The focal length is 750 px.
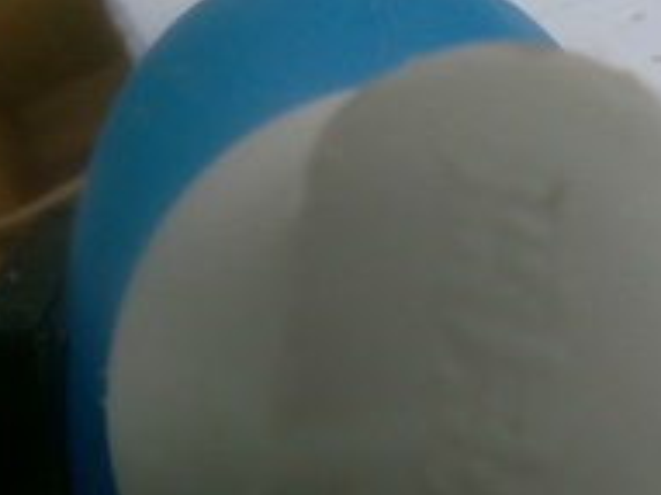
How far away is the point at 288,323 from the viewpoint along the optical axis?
61mm

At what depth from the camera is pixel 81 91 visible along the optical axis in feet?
1.53

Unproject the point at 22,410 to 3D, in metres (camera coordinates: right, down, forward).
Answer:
(-0.032, 0.017, 0.075)

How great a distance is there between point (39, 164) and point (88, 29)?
104 millimetres

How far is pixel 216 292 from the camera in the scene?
0.209ft

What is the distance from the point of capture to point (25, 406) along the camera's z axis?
7.5 cm

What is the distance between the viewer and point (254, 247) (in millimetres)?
63

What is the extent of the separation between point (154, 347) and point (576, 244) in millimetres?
36

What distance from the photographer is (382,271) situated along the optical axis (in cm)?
6.0

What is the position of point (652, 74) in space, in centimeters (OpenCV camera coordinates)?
(20.1, -11.0, 49.0)

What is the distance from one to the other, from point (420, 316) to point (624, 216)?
18mm

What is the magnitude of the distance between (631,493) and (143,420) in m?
0.04

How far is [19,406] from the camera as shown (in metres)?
0.07

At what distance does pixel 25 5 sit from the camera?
0.34 metres

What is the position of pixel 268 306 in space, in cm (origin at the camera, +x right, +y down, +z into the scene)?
(-0.5, 0.5, 6.1)

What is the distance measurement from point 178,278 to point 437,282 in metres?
0.02

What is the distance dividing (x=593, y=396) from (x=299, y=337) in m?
0.02

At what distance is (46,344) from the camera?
7.6 centimetres
